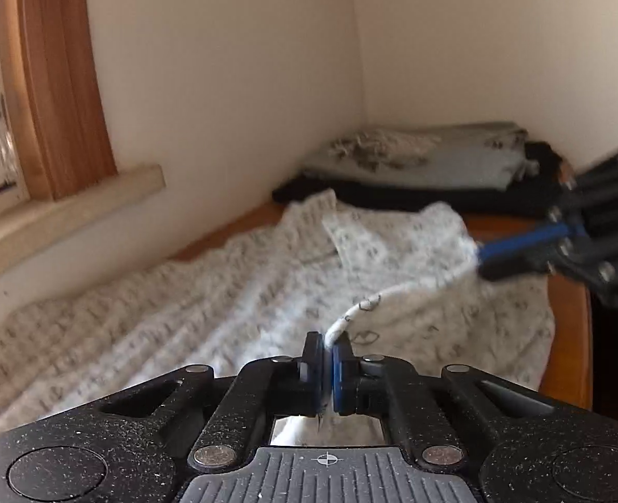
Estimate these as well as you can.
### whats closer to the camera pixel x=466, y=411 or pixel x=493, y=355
pixel x=466, y=411

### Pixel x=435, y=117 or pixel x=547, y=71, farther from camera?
pixel x=435, y=117

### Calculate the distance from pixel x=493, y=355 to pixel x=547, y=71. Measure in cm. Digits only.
62.6

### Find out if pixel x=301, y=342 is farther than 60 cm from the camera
No.

